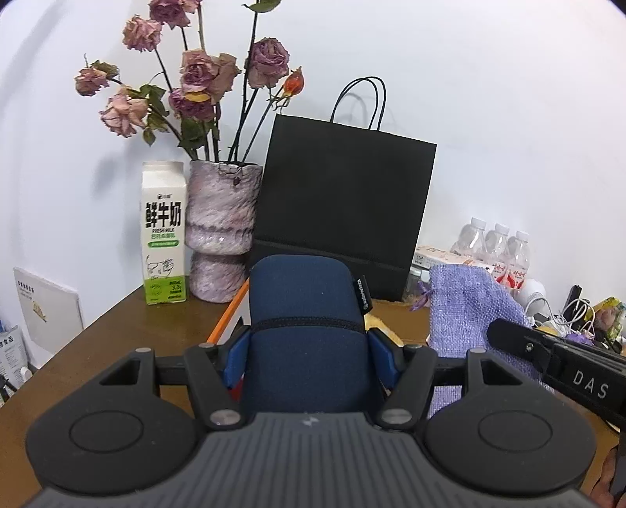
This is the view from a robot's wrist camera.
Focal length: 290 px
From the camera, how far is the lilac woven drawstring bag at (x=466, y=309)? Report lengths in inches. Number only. 7.4
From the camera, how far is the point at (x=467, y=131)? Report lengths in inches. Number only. 18.7
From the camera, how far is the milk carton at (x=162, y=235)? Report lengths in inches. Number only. 16.3
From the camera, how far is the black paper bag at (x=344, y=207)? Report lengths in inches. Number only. 17.0
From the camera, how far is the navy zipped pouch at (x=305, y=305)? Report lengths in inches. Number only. 6.0
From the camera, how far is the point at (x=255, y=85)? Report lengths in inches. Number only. 12.9
